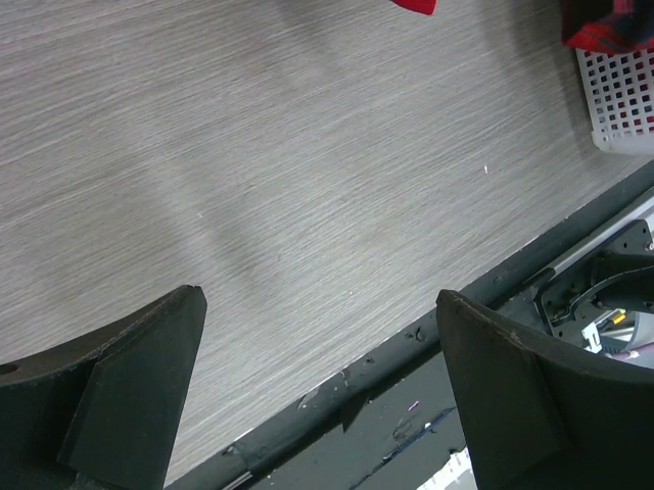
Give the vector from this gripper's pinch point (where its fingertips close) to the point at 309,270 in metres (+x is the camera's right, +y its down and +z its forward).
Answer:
(-0.013, 0.001, 0.192)

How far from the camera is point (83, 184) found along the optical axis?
0.28 metres

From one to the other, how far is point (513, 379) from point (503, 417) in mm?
12

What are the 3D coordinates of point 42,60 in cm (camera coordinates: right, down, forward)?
(-19.3, -12.6, 26.8)

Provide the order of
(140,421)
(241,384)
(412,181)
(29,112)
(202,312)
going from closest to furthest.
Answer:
1. (140,421)
2. (202,312)
3. (29,112)
4. (241,384)
5. (412,181)

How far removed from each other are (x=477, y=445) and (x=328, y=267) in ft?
0.80

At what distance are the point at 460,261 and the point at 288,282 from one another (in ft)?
0.58

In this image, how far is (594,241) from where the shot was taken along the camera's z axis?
471 millimetres

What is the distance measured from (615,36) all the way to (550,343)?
1.238ft

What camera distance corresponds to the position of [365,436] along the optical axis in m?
0.36

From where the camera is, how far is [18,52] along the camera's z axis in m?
0.26

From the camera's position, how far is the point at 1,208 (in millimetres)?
261

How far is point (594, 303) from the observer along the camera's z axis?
1.508 feet

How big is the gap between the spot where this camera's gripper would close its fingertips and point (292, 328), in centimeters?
19.7

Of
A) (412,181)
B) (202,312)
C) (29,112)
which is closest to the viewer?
(202,312)

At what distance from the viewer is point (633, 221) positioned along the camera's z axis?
49.8 cm

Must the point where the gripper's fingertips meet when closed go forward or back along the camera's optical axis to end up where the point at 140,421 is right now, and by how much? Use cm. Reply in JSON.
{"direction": "back", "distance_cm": 5.1}

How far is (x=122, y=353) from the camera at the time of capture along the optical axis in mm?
88

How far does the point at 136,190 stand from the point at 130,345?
0.23 metres

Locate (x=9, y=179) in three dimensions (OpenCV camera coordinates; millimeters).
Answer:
(-211, -45, 263)

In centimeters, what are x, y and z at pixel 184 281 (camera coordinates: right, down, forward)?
(-10.9, 2.6, 30.5)

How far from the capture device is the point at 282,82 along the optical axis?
0.33 metres

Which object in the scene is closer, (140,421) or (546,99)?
(140,421)

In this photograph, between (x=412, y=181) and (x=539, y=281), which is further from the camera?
(x=539, y=281)

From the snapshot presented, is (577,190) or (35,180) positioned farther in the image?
(577,190)

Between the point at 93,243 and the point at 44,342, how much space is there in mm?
74

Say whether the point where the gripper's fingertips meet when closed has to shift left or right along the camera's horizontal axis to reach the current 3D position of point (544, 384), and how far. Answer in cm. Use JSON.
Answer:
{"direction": "right", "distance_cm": 4.5}
